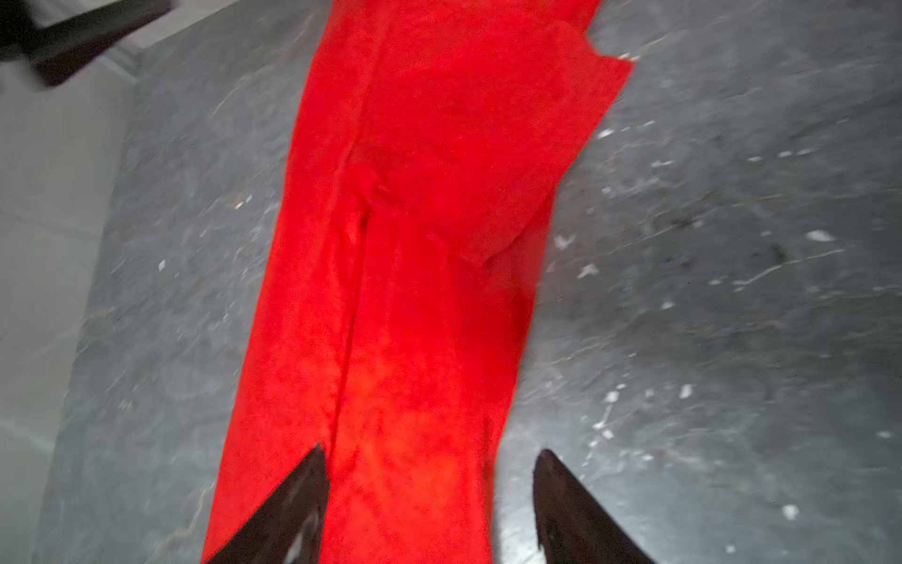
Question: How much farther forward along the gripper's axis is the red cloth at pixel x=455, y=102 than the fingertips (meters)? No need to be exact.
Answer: Approx. 0.22 meters.

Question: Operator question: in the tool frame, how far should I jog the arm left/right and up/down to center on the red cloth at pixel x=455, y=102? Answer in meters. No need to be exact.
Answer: 0.02 meters to the right and 0.09 meters up.

